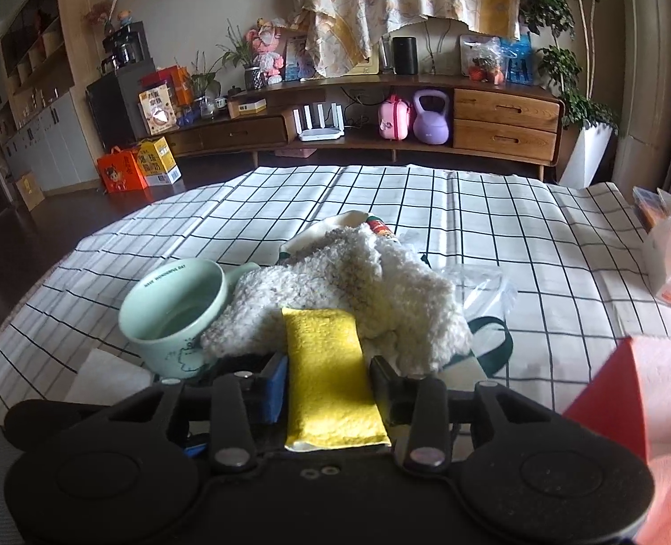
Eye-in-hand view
**Question:** Need depth of the fluffy cloth at pixel column 338, row 284 from the camera.
a. 60.3 centimetres
b. 21.1 centimetres
c. 101.9 centimetres
d. 35.7 centimetres
**Answer:** b

**Question:** So how far away from us is the mug at pixel column 174, row 310 in this picture?
a. 11.1 centimetres
b. 41.3 centimetres
c. 26.7 centimetres
d. 17.2 centimetres
**Answer:** c

**Question:** Looking at this photo, would you say the red box at pixel column 605, row 404 is nearer to the camera than the white napkin at pixel column 111, row 373?
a. Yes
b. No
**Answer:** a

**Question:** i need the depth for the black-and-white checked tablecloth at pixel column 516, row 230
a. 20.6 centimetres
b. 35.4 centimetres
**Answer:** b

**Question:** Looking at this photo, what's the depth of the green strap at pixel column 494, row 337?
a. 19.2 centimetres
b. 128.4 centimetres
c. 68.2 centimetres
d. 36.2 centimetres
**Answer:** a

**Question:** Please tell me the depth of point column 482, row 365 as seen from the camera.
a. 18.4 centimetres
b. 5.6 centimetres
c. 33.3 centimetres
d. 10.2 centimetres
**Answer:** a

